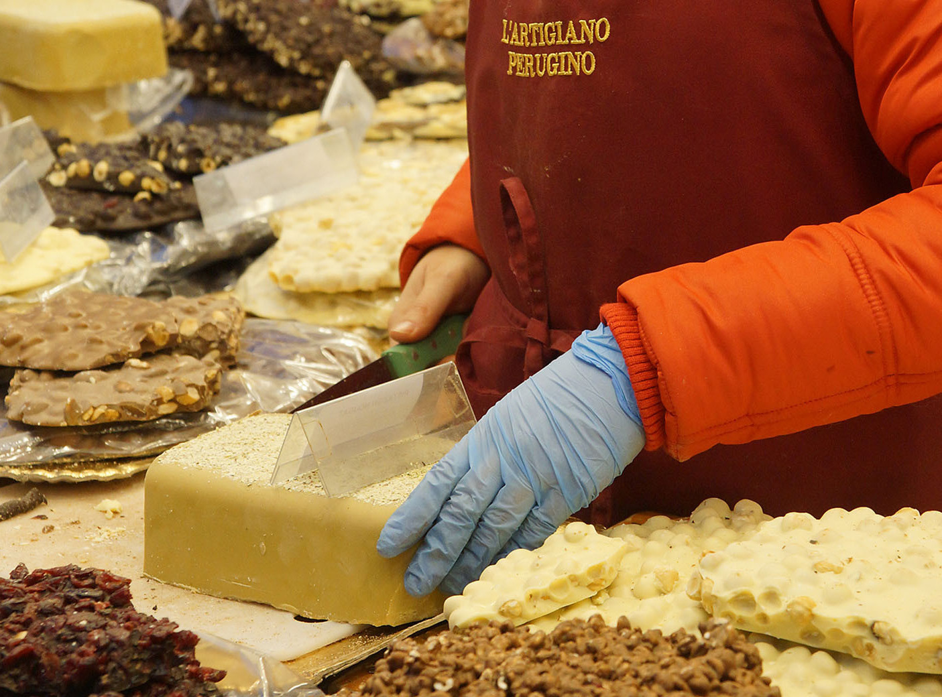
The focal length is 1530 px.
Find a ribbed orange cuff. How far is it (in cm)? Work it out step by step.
Position in the image: (639, 370)
Edges: (616, 302), (662, 446)
Span in pixels = sqrt((662 - 616)^2 + (446 - 302)^2) = 151 px
Actual span ≈ 9.2 cm
Distance from the camera = focal length * actual span / span in pixels = 1530 * 9.2 / 151 = 93.2 cm
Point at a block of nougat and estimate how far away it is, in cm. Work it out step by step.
Position in the image: (274, 529)
Edges: (147, 481), (441, 597)
Span in pixels = sqrt((441 - 147)^2 + (597 - 481)^2) = 316 px
Actual span ≈ 21.2 cm
Distance from the camera = focal length * actual span / span in pixels = 1530 * 21.2 / 316 = 102.6 cm
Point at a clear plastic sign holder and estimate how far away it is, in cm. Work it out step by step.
Position in the image: (378, 430)
Edges: (272, 472), (466, 399)
Span in pixels = sqrt((466 - 272)^2 + (472 - 399)^2) = 207 px
Actual span ≈ 13.9 cm
Distance from the camera = focal length * actual span / span in pixels = 1530 * 13.9 / 207 = 102.7 cm
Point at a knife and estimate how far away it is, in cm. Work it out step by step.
Position in the image: (397, 362)
Edges: (293, 411), (466, 318)
Span in pixels = sqrt((466 - 293)^2 + (411 - 318)^2) = 196 px
Actual span ≈ 15.8 cm
Distance from the camera = focal length * actual span / span in pixels = 1530 * 15.8 / 196 = 123.3 cm
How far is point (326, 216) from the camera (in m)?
1.700
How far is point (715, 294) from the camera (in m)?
0.924
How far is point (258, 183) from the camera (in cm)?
176.1
